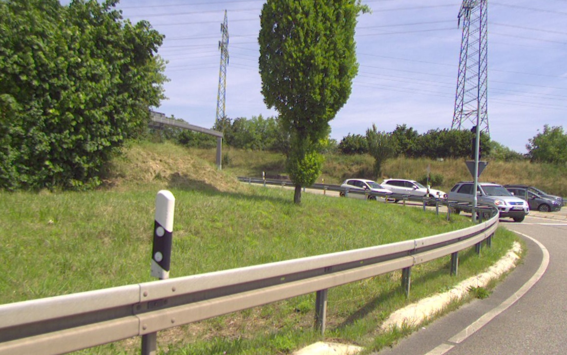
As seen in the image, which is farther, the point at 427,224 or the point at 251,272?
the point at 427,224

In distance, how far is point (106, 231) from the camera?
29.1 feet

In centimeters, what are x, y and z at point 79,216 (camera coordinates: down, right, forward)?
(70, -383, 931)

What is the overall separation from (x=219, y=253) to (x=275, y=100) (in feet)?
24.6

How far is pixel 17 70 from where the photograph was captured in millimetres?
11949

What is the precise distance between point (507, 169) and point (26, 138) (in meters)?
57.5

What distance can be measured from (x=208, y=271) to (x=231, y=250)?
139 cm

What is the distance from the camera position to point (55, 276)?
6.40 m

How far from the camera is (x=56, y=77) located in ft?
41.4

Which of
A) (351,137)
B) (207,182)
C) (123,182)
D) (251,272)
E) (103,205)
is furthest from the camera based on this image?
(351,137)

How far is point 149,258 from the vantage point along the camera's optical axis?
7.96m

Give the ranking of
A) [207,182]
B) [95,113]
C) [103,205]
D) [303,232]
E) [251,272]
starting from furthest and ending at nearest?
[207,182] > [95,113] > [303,232] > [103,205] > [251,272]

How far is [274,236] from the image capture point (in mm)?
11111

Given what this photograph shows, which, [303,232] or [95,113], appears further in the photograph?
[95,113]

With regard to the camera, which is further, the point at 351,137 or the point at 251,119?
the point at 251,119

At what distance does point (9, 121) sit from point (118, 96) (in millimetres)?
2953

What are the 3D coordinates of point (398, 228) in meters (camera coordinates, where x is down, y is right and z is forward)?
(1.48, 3.50, 15.74)

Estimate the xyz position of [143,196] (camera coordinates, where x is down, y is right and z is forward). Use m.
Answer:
(0.48, -3.58, 12.76)

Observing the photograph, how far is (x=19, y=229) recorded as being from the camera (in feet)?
26.3

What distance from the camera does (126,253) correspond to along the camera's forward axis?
8056mm

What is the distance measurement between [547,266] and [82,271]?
8.59 m

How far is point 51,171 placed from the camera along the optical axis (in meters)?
12.7

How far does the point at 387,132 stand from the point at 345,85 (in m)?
50.1
